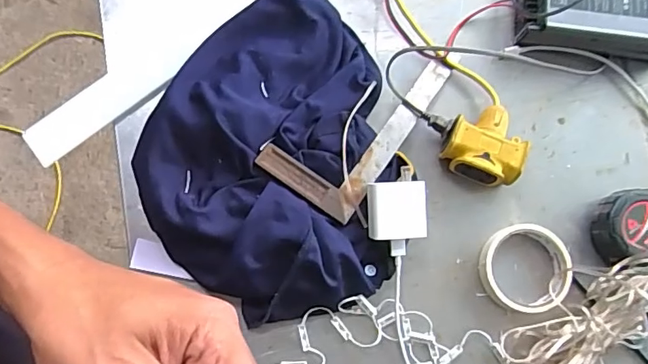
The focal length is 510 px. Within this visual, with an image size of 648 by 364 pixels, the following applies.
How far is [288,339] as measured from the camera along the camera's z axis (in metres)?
0.525

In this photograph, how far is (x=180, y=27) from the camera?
2.046 feet

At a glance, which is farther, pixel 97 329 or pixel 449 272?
pixel 449 272

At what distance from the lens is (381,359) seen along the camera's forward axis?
0.523 meters

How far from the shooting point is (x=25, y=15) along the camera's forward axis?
1.460 m

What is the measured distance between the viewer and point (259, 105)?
0.536 metres

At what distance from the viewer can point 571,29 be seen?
57.5 cm

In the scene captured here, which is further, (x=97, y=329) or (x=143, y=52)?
(x=143, y=52)

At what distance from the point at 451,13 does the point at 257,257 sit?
369mm

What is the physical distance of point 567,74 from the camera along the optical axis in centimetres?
60.6

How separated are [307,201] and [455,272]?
18.2 centimetres

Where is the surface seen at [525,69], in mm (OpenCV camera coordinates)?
(239, -133, 606)

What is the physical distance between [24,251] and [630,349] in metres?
0.572

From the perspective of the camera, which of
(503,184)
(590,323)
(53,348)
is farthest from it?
(503,184)

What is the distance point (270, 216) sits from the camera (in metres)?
0.509

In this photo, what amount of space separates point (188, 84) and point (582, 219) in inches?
18.08

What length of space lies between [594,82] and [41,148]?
2.089 feet

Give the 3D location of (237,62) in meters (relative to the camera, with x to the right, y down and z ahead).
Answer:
(-0.094, -0.130, 0.558)

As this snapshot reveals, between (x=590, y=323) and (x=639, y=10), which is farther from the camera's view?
(x=639, y=10)

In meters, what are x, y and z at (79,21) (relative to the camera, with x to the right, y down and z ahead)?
(-0.694, -0.454, 1.450)

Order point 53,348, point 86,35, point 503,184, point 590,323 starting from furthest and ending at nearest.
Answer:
point 86,35 > point 503,184 > point 590,323 > point 53,348

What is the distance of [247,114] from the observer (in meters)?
0.523

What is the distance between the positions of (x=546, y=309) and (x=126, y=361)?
1.466 ft
